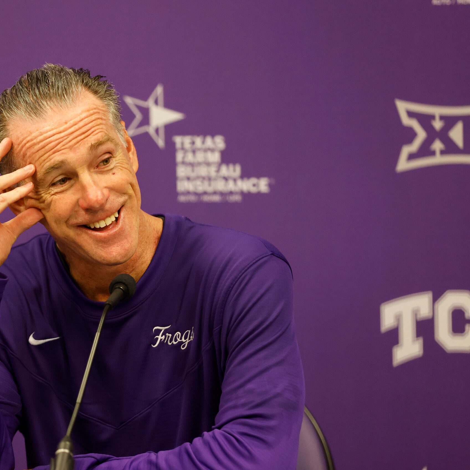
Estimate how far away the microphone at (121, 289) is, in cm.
648.2
